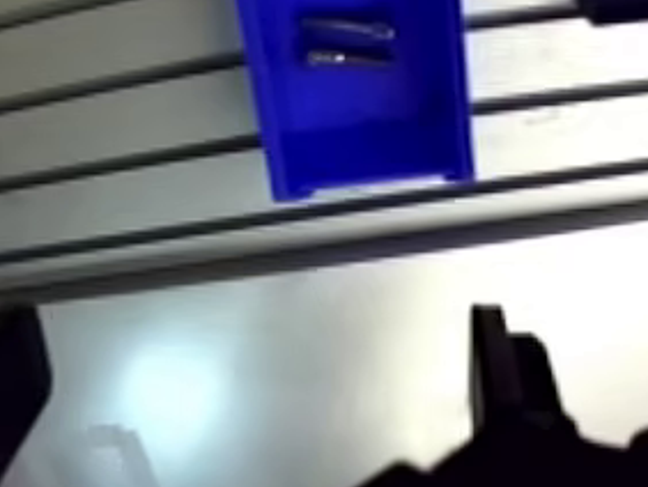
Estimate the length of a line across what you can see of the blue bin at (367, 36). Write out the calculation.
Actual size ~ 10.2 cm
Endpoints: (247, 53), (463, 23)
Apparent size = sqrt((463 - 247)**2 + (53 - 23)**2) = 218 px
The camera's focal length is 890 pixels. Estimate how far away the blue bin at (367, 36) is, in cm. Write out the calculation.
Distance from the camera = focal length * actual size / apparent size = 890 * 10.2 / 218 = 41.6 cm
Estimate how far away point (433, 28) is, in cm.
46.2
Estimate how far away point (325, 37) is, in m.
0.467
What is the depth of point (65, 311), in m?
0.538
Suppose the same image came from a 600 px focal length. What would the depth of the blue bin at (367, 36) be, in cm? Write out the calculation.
Distance from the camera = focal length * actual size / apparent size = 600 * 10.2 / 218 = 28.1 cm
